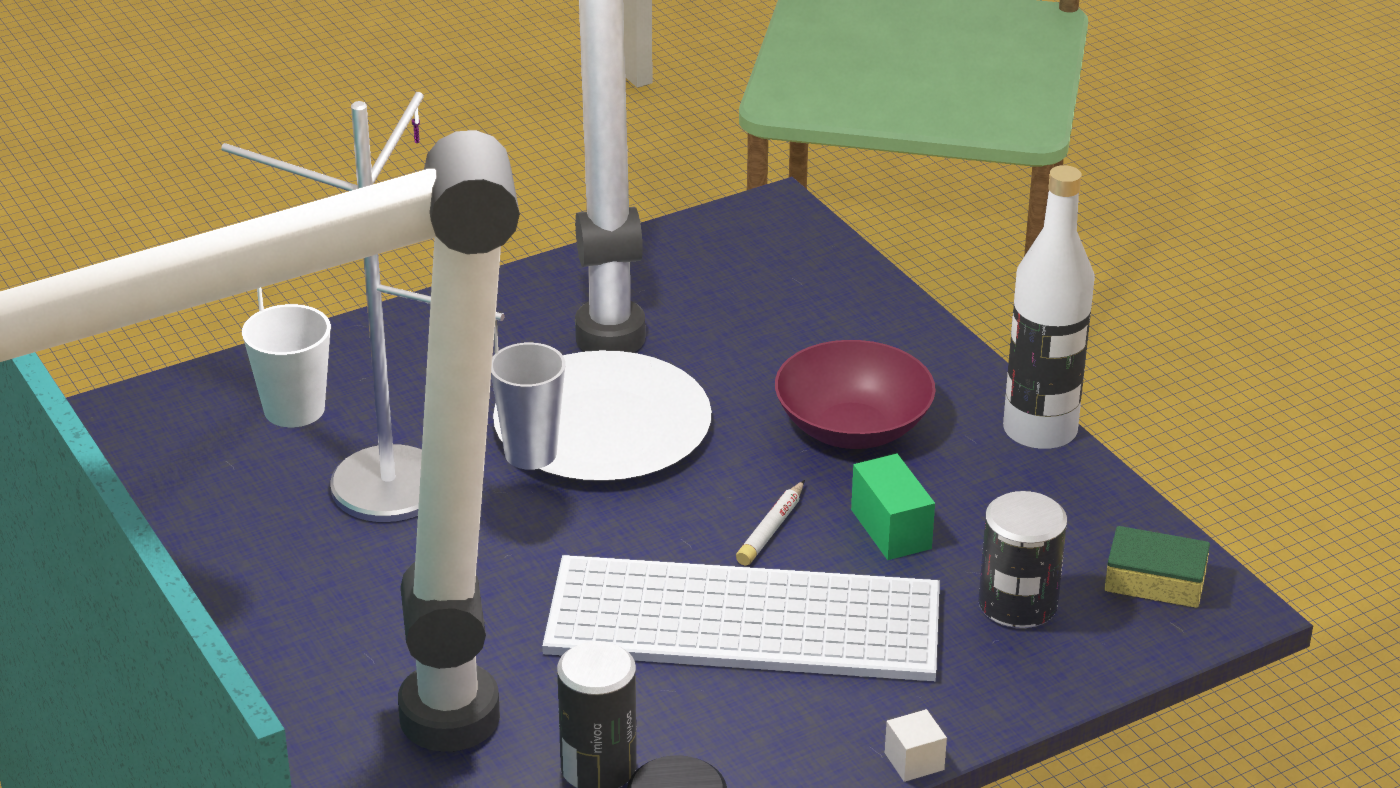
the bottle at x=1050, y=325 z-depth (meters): 2.63
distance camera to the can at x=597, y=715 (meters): 2.26
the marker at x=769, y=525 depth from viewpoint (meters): 2.59
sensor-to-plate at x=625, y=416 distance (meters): 2.75
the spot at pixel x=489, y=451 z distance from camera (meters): 2.71
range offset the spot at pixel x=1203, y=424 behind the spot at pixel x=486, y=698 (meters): 1.43
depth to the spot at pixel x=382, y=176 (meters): 4.32
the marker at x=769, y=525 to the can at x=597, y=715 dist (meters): 0.39
